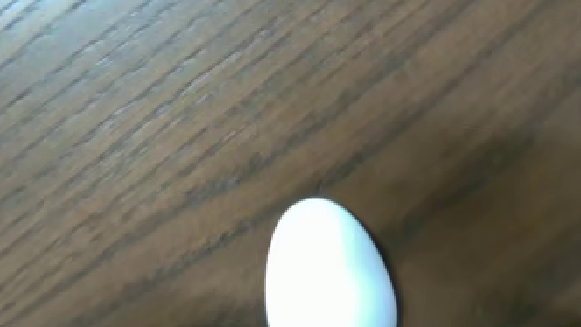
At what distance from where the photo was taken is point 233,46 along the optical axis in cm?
13.7

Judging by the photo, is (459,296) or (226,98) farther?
(459,296)

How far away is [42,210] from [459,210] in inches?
4.24

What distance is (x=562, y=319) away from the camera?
16.5cm

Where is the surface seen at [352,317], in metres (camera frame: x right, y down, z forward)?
(0.016, 0.040, 0.149)

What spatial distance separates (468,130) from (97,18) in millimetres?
96

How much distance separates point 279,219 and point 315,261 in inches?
0.56

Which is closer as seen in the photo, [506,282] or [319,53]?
[319,53]

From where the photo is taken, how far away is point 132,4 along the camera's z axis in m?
0.13

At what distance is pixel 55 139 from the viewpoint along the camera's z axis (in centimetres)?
13.6

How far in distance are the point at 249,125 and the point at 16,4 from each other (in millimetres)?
61

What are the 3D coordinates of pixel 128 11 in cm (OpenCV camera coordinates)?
(-3.8, -3.6, 13.2)

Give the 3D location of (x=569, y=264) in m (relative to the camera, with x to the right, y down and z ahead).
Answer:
(0.078, 0.028, 0.161)

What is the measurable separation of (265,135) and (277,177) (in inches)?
0.45

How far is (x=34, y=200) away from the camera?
0.455 feet

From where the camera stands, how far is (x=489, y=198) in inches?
6.05

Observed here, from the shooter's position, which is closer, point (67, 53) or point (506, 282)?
point (67, 53)

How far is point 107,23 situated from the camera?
132mm

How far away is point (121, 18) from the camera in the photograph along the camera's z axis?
0.433 feet

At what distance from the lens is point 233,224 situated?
0.15 m
